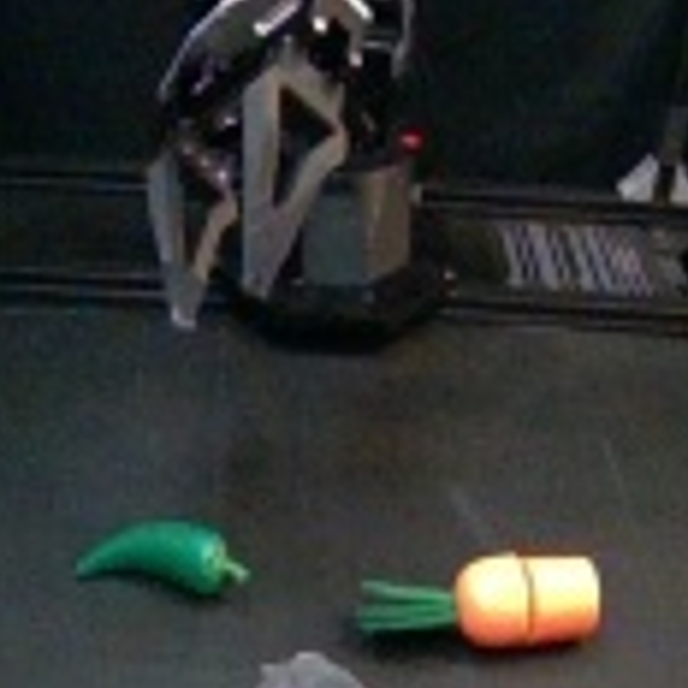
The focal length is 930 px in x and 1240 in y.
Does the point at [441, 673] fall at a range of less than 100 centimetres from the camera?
yes
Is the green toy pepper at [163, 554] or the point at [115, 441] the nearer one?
That's the green toy pepper at [163, 554].
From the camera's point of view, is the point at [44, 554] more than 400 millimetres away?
yes
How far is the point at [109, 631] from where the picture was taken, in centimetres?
Roughly 51.8 centimetres from the viewpoint.
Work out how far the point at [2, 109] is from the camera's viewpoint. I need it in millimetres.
Its depth is about 1029 millimetres.
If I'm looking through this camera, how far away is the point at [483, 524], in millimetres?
Maybe 607 millimetres.
